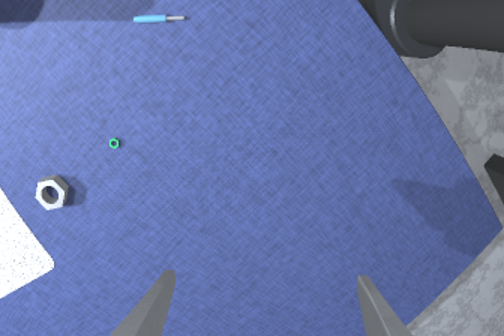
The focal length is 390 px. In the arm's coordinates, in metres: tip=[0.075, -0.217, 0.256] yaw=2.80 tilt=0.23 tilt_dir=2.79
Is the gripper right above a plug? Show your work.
Plug: at (155, 18)
Where the gripper would land: (208, 117)
Gap right in the picture ≈ -0.053 m
Gap up in the picture ≈ 0.102 m
Picture right, in the arm's axes = (cos(yaw), sin(yaw)) = (cos(2.80), sin(2.80)) = (-0.942, 0.335)
Picture up, in the arm's axes = (-sin(yaw), cos(yaw)) = (-0.335, -0.942)
Move = gap right · picture right + gap up · picture up = -0.053 · (-0.942, 0.335) + 0.102 · (-0.335, -0.942) = (0.016, -0.114) m
Target = tip + move = (0.075, -0.217) + (0.016, -0.114) = (0.091, -0.331) m
Distance to move = √(0.016² + (-0.114)²) = 0.115 m
Lined up (within 0.02 m)? 0.115 ≥ 0.02, so no
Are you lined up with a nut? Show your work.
Nut: at (47, 197)
Where the gripper would land: (208, 117)
Gap right in the picture ≈ -0.182 m
Gap up in the picture ≈ -0.081 m
Picture right, in the arm's axes = (cos(yaw), sin(yaw)) = (cos(2.80), sin(2.80)) = (-0.942, 0.335)
Picture up, in the arm's axes = (-sin(yaw), cos(yaw)) = (-0.335, -0.942)
Move = gap right · picture right + gap up · picture up = -0.182 · (-0.942, 0.335) + (-0.081) · (-0.335, -0.942) = (0.199, 0.015) m
Target = tip + move = (0.075, -0.217) + (0.199, 0.015) = (0.274, -0.202) m
Distance to move = √(0.199² + 0.015²) = 0.200 m
Lined up (within 0.02 m)? 0.200 ≥ 0.02, so no
